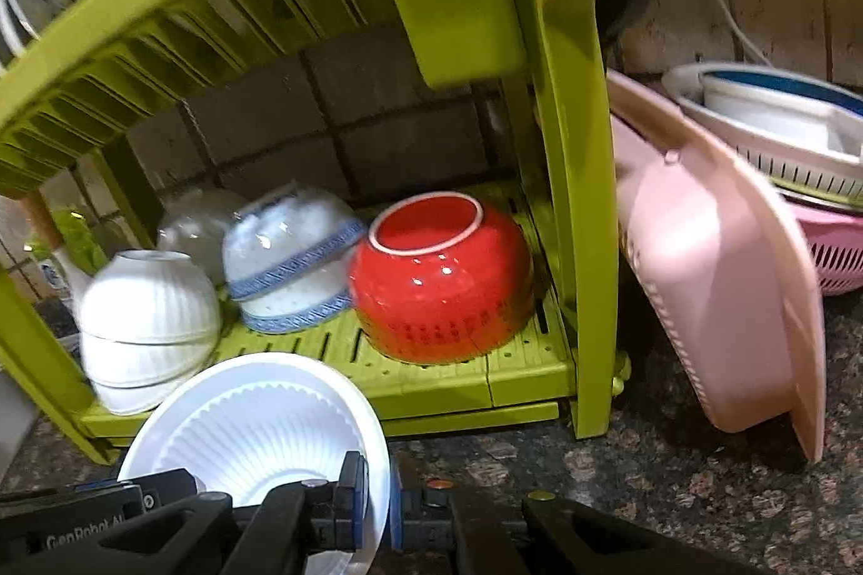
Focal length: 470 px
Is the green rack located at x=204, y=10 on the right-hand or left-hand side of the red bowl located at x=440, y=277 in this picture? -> left
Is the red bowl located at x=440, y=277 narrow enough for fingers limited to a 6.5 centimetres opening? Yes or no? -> no
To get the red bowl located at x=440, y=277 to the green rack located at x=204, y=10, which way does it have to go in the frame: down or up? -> up
